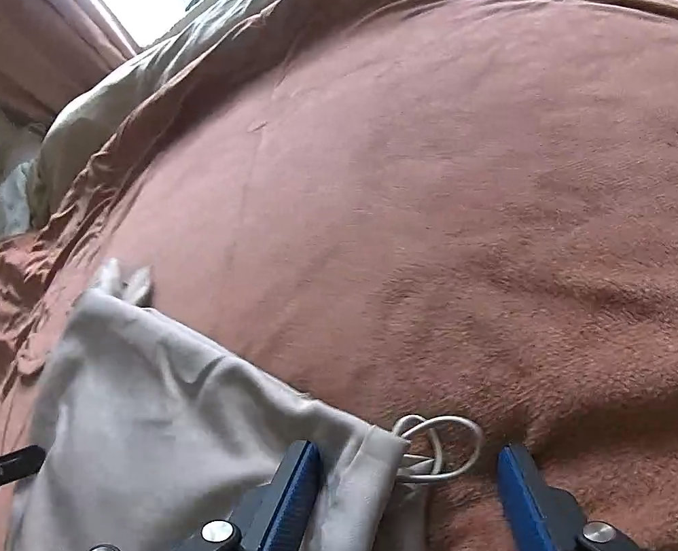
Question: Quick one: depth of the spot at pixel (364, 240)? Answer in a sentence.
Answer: The depth is 213 millimeters.

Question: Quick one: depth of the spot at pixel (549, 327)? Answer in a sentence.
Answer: The depth is 146 millimeters.

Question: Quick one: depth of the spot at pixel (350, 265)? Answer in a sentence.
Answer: The depth is 203 millimeters.

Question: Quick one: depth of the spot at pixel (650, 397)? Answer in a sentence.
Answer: The depth is 107 millimeters.

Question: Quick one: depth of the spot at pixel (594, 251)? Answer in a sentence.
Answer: The depth is 152 millimeters.

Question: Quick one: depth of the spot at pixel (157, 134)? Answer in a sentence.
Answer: The depth is 611 millimeters.

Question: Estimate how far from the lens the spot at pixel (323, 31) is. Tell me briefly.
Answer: About 478 millimeters.

